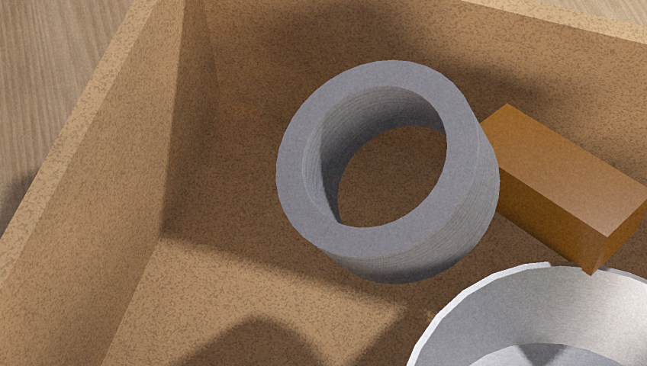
Q1. In this photo, does the block at x=561, y=191 lie less than 17 centimeters from the point the shot was taken from? Return JSON.
A1. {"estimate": false}

Q2. Find the distance between point x=188, y=24 and the camera. Use centimetres. Return JSON.
A2. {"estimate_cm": 51.6}

Q3. Report the depth value at point x=421, y=282. Use centimetres. Return JSON.
A3. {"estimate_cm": 55.7}

Q4. Give me the range from the camera to point x=210, y=364. Use centimetres. Return JSON.
A4. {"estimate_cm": 52.9}

